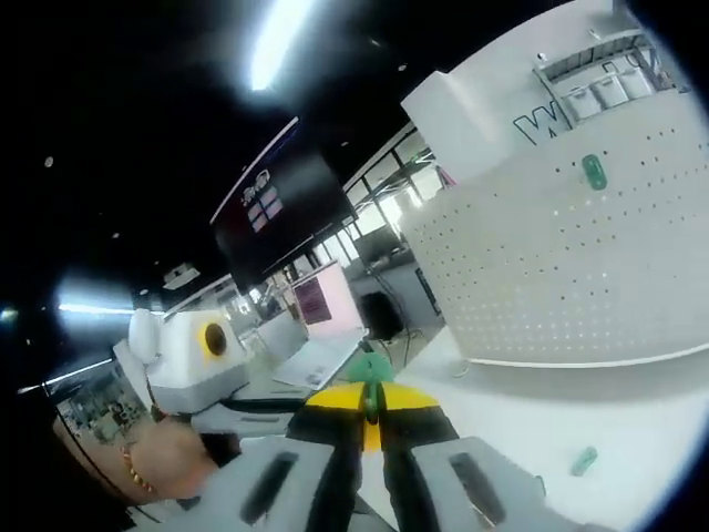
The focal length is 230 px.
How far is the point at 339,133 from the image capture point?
9.411ft

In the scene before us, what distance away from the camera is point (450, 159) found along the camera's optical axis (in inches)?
96.26

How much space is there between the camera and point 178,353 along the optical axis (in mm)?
98

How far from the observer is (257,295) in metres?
5.169

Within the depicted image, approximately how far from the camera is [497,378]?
38.8cm

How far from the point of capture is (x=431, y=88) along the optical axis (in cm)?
210.7

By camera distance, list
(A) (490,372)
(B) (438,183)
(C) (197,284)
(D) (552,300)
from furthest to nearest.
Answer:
(C) (197,284) > (B) (438,183) > (A) (490,372) > (D) (552,300)

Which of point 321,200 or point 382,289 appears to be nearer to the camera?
point 321,200

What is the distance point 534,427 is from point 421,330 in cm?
262.2

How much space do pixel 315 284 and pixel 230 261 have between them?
0.360 meters

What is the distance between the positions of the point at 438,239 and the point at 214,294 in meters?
6.871

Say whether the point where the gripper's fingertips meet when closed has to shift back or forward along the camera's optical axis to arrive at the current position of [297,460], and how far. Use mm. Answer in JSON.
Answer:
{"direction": "back", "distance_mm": 84}

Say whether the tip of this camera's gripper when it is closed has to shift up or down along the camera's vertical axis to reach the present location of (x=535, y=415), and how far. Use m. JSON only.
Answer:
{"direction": "down", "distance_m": 0.175}

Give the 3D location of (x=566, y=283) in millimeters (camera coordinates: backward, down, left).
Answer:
(-251, 16, -285)

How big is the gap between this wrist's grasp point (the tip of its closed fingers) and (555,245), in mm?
287

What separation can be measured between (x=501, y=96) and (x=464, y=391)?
2849 mm

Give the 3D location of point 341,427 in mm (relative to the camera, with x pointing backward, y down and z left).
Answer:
(-65, 51, 9)

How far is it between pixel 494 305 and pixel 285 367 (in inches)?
28.45

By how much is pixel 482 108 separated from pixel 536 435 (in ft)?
9.580

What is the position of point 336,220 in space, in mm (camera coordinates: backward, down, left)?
(-572, -130, 84)

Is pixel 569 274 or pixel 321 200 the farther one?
pixel 321 200

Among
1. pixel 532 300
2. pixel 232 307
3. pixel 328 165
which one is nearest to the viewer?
pixel 532 300

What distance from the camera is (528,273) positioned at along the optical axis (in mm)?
298

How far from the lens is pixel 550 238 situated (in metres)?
0.251

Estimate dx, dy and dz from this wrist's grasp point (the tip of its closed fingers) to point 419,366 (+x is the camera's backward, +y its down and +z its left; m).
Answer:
(-0.464, 0.200, -0.122)

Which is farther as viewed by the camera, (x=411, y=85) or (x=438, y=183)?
(x=438, y=183)

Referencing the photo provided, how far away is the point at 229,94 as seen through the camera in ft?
4.602
